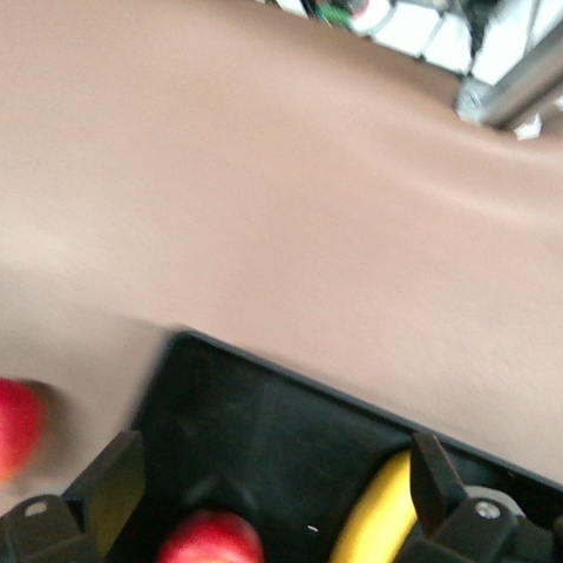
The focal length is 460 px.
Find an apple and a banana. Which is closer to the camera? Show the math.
Apple: pixel (211, 541), depth ≈ 30.0 cm
Banana: pixel (378, 526), depth ≈ 33.4 cm
Comparison: 30.0 < 33.4
Closer to the camera: apple
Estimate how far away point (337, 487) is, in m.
0.38
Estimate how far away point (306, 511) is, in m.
0.37
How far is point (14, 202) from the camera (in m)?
0.36
